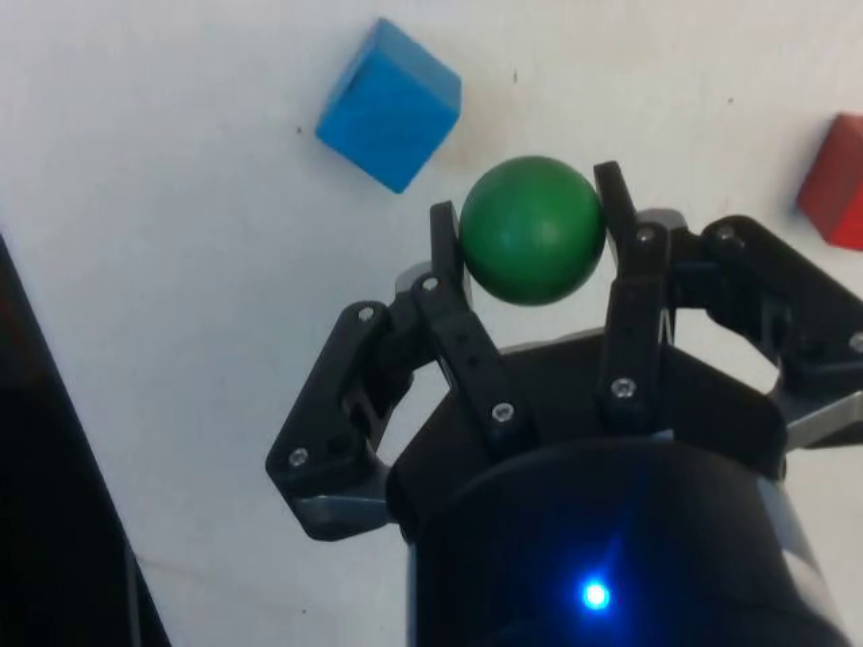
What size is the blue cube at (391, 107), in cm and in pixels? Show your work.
Real span: about 6.4 cm
Edges: (353, 161), (429, 54)
Apparent span = sqrt((429 - 353)^2 + (161 - 54)^2) = 131 px
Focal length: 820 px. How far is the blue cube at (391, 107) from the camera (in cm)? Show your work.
Distance from the camera = focal length * real span / apparent span = 820 * 6.4 / 131 = 40.1 cm
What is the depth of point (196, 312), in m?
0.50
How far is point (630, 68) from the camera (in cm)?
40.4
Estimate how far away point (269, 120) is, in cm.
42.6
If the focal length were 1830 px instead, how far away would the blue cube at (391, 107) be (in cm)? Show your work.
Distance from the camera = focal length * real span / apparent span = 1830 * 6.4 / 131 = 89.4 cm
